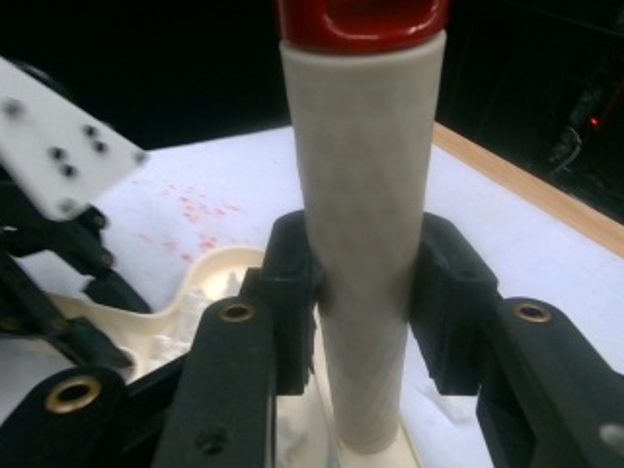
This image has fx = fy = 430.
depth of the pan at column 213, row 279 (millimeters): 294
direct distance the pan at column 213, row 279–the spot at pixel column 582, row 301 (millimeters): 283
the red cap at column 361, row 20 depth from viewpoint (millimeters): 57
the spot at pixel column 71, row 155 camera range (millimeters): 163
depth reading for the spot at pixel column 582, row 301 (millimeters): 326
